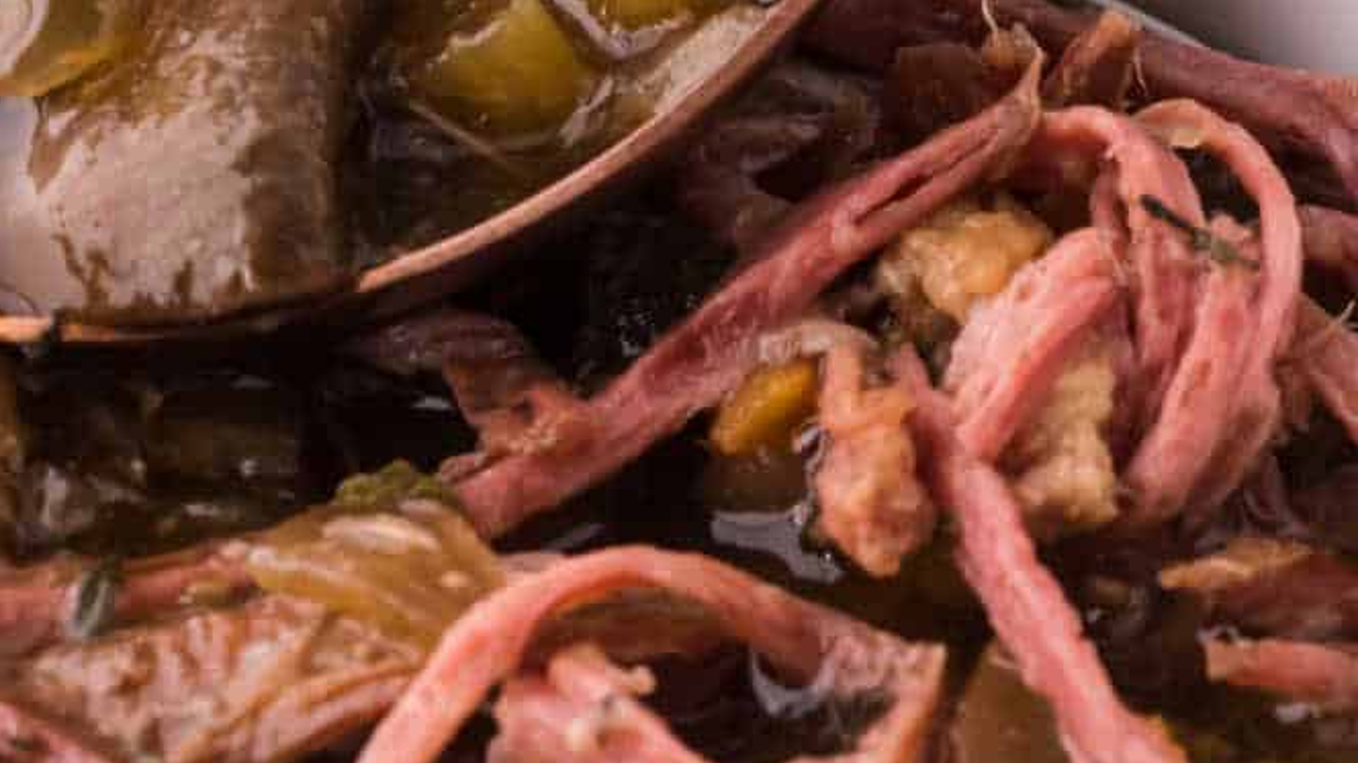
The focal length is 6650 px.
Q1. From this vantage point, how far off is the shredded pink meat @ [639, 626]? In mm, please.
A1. 362 mm from the camera.

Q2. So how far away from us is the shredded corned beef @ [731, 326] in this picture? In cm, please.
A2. Somewhere near 38.3 cm.

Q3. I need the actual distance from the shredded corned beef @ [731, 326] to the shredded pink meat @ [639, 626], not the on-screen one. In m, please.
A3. My estimate is 0.027 m.

